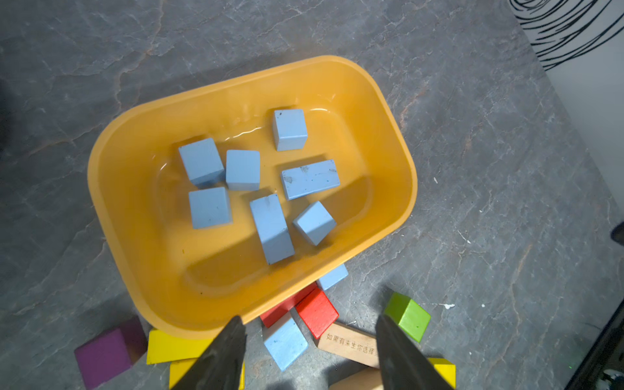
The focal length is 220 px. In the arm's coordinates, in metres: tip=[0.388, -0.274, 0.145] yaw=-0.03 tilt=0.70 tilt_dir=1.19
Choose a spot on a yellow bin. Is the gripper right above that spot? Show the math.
Yellow bin: pixel (112, 202)
Where the gripper would land: (281, 284)
Gap right in the image: about -0.118 m
Gap up in the image: about 0.056 m
Image right, in the arm's axes = (cos(yaw), sin(yaw)) = (cos(-0.03), sin(-0.03)) = (1.000, -0.030)
Image up, in the arm's axes = (-sin(yaw), cos(yaw)) = (0.030, 1.000)
Move = gap right * image right + gap up * image up = -0.118 * (1.000, -0.030) + 0.056 * (0.030, 1.000) = (-0.116, 0.060) m
New position = tip + move = (0.388, -0.274) + (-0.116, 0.060) = (0.272, -0.214) m
Distance to move = sqrt((-0.116)^2 + 0.060^2) = 0.131 m
Lined up (within 0.02 m)? 0.131 >= 0.02, so no
